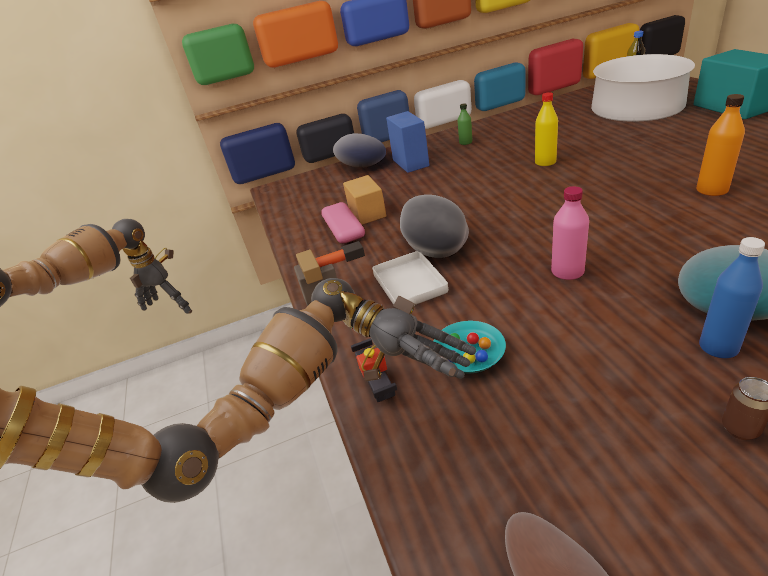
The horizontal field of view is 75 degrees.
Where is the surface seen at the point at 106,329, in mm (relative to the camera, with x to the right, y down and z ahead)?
(-1297, 194, 2323)

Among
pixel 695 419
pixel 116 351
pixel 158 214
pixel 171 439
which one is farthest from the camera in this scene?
pixel 116 351

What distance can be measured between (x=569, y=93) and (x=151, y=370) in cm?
238.1

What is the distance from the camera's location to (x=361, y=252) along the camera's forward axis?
1232mm

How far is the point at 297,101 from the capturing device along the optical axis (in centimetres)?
201.3

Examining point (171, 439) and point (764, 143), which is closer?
point (171, 439)

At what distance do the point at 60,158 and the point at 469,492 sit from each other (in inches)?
76.29

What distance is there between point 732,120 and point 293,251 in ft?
4.019

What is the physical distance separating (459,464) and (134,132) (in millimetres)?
1795

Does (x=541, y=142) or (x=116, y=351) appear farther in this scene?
(x=116, y=351)

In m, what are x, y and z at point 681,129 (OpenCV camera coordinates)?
(1.040, -0.554, 1.738)

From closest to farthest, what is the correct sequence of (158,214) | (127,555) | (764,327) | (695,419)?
(695,419)
(764,327)
(127,555)
(158,214)

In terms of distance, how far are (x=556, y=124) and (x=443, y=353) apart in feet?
3.563

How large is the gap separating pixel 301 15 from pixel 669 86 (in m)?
1.346

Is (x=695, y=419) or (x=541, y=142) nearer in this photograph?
(x=695, y=419)

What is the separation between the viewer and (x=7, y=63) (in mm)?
1695

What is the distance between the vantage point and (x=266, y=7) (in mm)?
1805

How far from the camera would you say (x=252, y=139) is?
1.972 metres

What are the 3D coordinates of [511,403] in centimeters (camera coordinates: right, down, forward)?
(23.9, 21.7, 93.2)

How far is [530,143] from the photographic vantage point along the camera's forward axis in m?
1.852

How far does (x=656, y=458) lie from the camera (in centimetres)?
80.1

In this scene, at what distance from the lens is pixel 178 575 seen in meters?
1.642

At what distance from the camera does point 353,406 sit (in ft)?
3.245
